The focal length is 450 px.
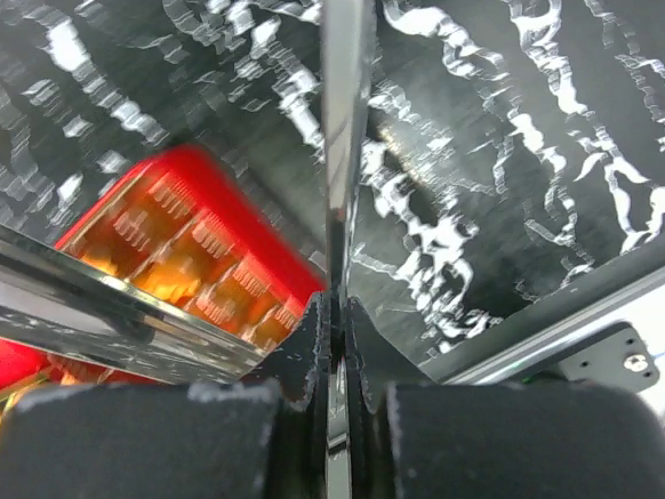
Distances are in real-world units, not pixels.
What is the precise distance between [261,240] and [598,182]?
249mm

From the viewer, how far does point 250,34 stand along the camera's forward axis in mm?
294

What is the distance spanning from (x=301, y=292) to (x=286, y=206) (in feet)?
0.221

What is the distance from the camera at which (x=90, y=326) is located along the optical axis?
0.182 metres

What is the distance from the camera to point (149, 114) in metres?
0.317

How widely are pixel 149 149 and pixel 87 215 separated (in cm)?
7.0

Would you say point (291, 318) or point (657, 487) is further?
point (291, 318)

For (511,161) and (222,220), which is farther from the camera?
(511,161)

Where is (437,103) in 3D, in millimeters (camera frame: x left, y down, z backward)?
(-72, -101, -305)

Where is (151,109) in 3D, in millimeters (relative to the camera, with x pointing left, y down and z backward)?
(127, -99, -316)

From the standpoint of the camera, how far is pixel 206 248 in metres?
0.342

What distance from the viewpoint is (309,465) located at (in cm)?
5.7

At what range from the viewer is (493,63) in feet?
0.962

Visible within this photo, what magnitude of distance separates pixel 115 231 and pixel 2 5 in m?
0.163

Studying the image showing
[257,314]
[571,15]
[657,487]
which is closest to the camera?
[657,487]

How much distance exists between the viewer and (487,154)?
0.316 m

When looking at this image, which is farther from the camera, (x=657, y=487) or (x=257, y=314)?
(x=257, y=314)

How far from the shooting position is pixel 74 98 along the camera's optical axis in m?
0.315

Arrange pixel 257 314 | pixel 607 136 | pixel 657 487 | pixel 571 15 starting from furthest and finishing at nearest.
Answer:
pixel 257 314 > pixel 607 136 > pixel 571 15 > pixel 657 487

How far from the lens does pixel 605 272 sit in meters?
0.362

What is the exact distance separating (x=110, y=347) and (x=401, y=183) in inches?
8.60

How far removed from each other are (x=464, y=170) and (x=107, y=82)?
10.15 inches

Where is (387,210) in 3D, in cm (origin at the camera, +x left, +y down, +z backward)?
(-4.2, -2.9, -33.6)
